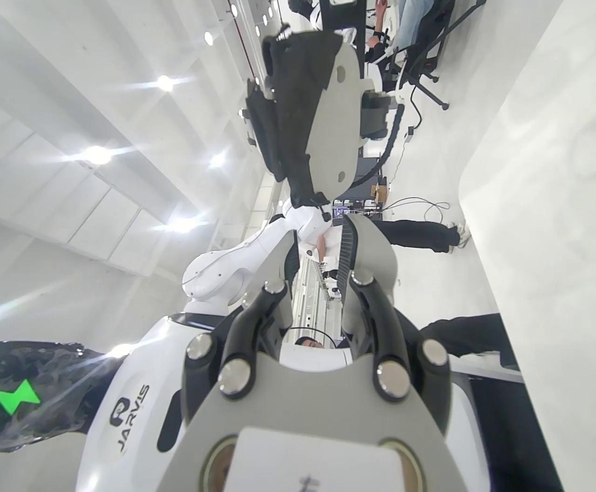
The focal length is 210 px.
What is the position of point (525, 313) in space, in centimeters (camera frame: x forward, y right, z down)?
(26.9, 27.2, 10.8)

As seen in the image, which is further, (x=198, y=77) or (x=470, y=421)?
(x=198, y=77)

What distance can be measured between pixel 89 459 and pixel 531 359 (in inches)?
24.09

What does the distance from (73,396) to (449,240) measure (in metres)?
1.974

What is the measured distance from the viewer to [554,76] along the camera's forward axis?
235 millimetres

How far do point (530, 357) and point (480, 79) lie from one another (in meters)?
1.934

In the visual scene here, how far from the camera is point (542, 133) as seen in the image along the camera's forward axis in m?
0.251

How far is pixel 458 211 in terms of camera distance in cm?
173.2

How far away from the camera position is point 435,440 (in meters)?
0.049

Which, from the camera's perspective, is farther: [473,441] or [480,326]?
[480,326]

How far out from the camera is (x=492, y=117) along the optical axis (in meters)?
1.336

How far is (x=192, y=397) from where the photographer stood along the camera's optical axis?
0.060 meters

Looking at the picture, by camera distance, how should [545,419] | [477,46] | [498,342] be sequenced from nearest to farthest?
[545,419] → [498,342] → [477,46]

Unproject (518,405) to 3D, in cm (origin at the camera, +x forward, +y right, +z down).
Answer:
(49.5, 48.5, 42.0)

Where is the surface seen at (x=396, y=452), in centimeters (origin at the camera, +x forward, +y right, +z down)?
(4.7, 1.8, 5.0)

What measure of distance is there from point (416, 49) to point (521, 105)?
6.980ft

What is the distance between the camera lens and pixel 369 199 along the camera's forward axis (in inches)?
181.45

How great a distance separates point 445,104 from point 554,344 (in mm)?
2322

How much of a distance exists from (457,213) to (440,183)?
0.454 meters

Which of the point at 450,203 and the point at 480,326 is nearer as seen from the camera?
the point at 480,326

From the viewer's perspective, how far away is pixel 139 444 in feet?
0.930

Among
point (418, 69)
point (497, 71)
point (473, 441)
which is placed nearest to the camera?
point (473, 441)

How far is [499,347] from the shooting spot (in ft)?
2.553
